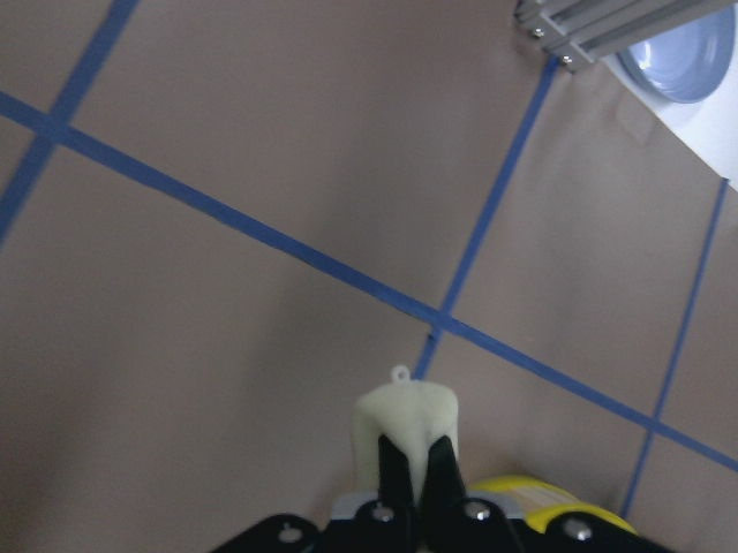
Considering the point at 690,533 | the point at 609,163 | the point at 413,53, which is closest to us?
the point at 413,53

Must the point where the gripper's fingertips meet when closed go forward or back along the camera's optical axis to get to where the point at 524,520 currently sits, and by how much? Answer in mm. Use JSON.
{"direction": "back", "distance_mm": 42}

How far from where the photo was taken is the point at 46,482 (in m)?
0.252

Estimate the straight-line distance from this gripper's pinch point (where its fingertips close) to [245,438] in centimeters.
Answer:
16.1

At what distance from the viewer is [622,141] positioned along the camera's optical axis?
426 millimetres

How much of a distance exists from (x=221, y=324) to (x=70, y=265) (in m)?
0.078

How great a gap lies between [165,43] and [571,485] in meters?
0.407

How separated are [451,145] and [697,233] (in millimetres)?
270

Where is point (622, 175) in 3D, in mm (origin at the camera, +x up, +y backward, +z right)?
(80, -427, 199)

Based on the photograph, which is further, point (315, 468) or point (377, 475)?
point (315, 468)

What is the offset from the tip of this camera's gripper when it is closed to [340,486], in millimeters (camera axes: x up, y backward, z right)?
(-69, -162, -32)

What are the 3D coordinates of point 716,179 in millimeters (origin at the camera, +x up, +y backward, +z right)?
(88, -485, 312)

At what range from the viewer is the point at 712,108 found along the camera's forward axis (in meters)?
0.482

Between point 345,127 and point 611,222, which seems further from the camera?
point 611,222

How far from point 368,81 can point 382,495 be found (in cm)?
26.1

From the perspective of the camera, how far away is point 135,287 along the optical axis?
0.877 feet

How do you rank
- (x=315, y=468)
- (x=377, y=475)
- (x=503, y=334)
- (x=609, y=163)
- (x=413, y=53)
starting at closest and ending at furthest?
(x=377, y=475) < (x=315, y=468) < (x=413, y=53) < (x=503, y=334) < (x=609, y=163)

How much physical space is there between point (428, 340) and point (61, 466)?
0.699 ft

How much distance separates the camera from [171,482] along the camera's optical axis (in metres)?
0.278

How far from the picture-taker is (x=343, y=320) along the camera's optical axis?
0.320 meters

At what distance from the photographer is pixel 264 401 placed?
29.9 centimetres

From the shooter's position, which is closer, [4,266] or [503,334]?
[4,266]

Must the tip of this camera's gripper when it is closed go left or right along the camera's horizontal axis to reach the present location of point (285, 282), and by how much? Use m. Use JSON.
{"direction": "left", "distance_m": 0.062}

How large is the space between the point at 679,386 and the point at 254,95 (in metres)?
0.426

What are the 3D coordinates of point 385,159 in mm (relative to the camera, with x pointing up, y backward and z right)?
(72, -330, 7)

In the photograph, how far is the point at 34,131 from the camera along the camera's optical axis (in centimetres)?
24.6

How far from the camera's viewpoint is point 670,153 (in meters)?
0.453
